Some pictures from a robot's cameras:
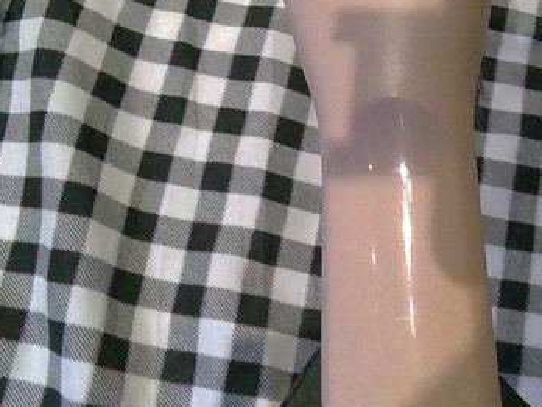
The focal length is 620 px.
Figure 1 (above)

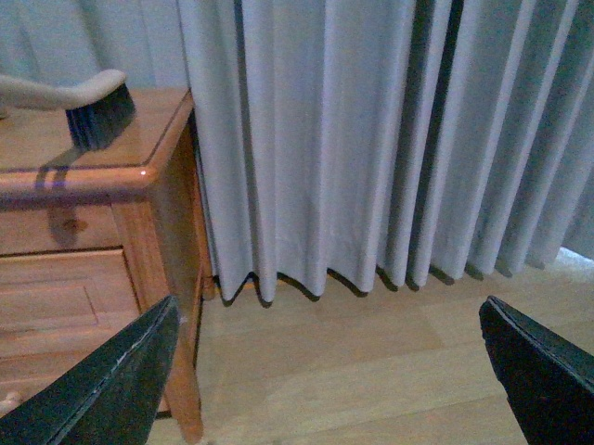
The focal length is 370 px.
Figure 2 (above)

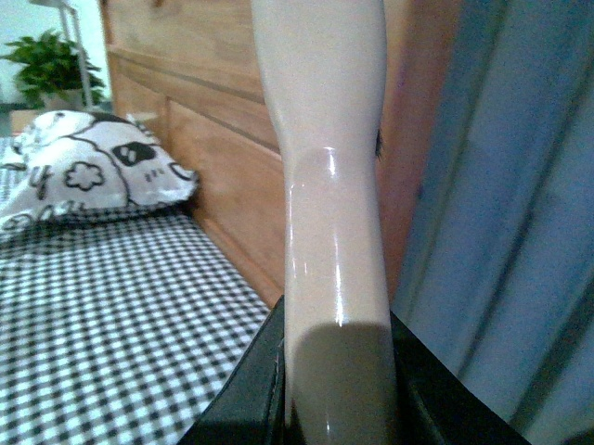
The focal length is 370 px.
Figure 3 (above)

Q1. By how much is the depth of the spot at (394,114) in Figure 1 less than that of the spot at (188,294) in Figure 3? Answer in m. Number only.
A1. 0.517

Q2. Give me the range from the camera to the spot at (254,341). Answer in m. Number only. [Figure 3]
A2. 0.079

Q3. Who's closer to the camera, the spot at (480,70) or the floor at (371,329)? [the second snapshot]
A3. spot at (480,70)

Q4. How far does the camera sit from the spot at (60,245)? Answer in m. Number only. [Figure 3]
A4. 0.717

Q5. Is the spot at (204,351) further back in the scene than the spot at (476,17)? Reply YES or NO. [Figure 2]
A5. YES

